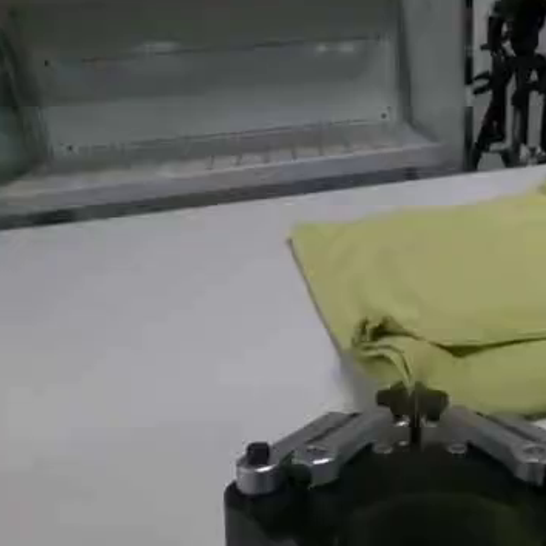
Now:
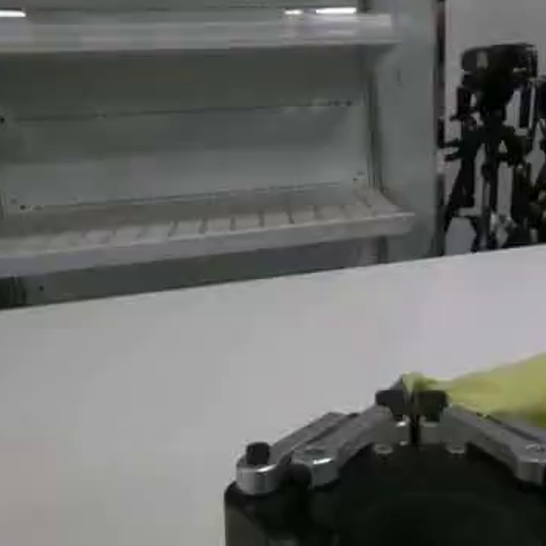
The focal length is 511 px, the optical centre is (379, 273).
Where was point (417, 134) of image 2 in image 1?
[445, 68]
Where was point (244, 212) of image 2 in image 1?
[277, 147]
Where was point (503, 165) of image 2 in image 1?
[534, 95]
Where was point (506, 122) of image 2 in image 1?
[538, 50]
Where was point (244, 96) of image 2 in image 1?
[274, 32]
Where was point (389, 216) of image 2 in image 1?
[418, 147]
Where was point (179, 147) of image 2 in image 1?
[213, 85]
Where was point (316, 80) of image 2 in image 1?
[345, 13]
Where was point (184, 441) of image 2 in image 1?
[230, 313]
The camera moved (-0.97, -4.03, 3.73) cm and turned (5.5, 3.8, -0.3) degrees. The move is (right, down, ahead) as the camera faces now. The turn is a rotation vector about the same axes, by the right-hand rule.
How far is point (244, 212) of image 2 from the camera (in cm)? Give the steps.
Match in image 1: (277, 147)
Lens distortion: small
With the camera's turn undone = (277, 147) rotated by (-5.5, -3.8, 0.3) degrees = (244, 196)
Parallax in y = 196 − 212 = -16 px
Pixels from centre = 196 − 273 = -77 px
Depth = (focal length × move down − pixels from centre × move ahead) / parallax = (511 × (-4.03) − (-77) × 3.73) / (-16) = (-2059.33 − (-287.21)) / (-16) = -1772.12 / (-16) = 110.8 cm
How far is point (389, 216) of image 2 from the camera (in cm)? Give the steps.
Match in image 1: (418, 147)
Lens distortion: small
With the camera's turn undone = (418, 147) rotated by (-5.5, -3.8, 0.3) degrees = (384, 198)
Parallax in y = 198 − 216 = -18 px
Pixels from centre = 198 − 273 = -75 px
Depth = (focal length × move down − pixels from centre × move ahead) / parallax = (511 × (-4.03) − (-75) × 3.73) / (-18) = (-2059.33 − (-279.75)) / (-18) = -1779.58 / (-18) = 98.9 cm
